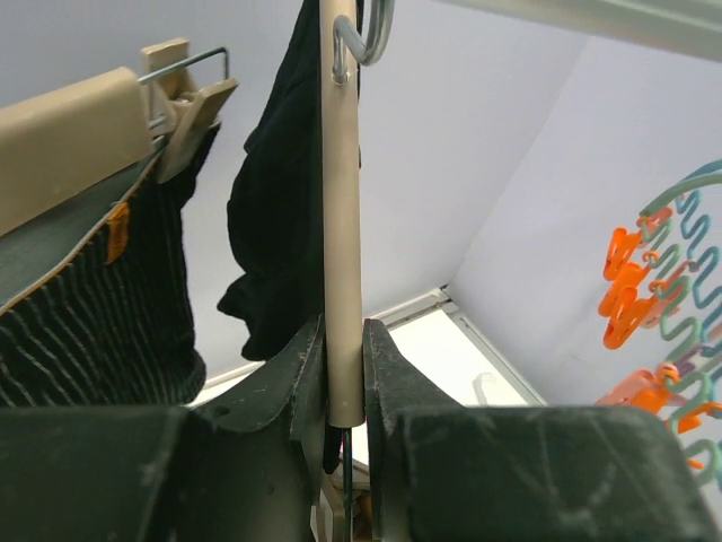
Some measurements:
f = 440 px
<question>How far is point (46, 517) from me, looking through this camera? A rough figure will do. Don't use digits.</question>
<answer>one inch</answer>
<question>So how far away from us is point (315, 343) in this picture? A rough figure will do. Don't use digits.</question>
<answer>five inches</answer>
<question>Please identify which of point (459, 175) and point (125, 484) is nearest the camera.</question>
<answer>point (125, 484)</answer>
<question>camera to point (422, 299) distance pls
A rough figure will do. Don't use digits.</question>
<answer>thirty-three inches</answer>
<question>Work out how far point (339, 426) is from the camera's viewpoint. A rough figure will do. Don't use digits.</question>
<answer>five inches</answer>
